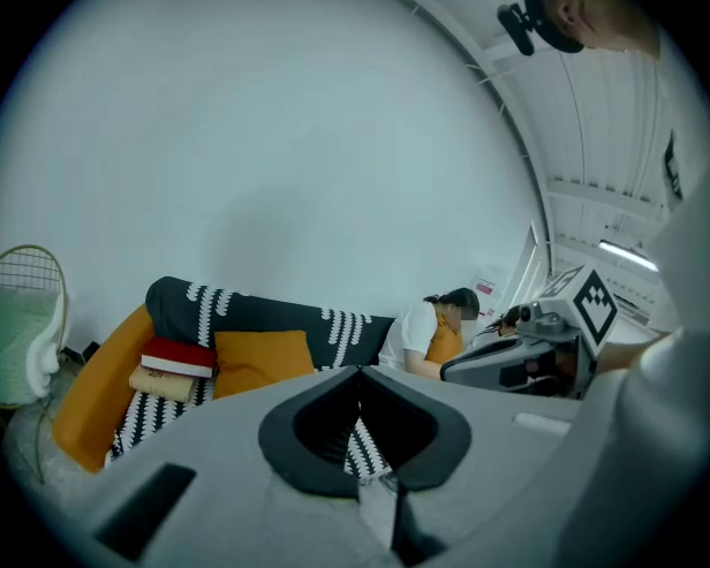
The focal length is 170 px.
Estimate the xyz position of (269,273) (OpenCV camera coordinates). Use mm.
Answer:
(-370, -45, 707)

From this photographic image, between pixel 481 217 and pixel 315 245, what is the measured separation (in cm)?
134.3

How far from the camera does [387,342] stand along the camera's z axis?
0.958m

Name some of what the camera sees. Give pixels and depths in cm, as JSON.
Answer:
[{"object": "orange pillow", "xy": [261, 357], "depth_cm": 54.4}]

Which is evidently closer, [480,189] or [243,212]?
[243,212]

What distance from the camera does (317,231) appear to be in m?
0.732

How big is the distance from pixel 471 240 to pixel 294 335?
1.427 m

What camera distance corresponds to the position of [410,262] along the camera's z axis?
1008 mm

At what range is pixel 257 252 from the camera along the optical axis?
660 mm

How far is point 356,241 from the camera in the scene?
823 mm

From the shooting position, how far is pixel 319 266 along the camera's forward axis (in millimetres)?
791

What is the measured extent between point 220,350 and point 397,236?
0.958 metres

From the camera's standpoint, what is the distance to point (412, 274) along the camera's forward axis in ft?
3.431

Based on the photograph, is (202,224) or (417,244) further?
(417,244)

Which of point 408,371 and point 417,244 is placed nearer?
point 408,371

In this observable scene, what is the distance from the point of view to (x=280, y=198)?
2.059ft

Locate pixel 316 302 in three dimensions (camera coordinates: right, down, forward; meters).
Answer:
(-0.191, 0.091, 0.845)

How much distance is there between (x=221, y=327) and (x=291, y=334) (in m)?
0.295
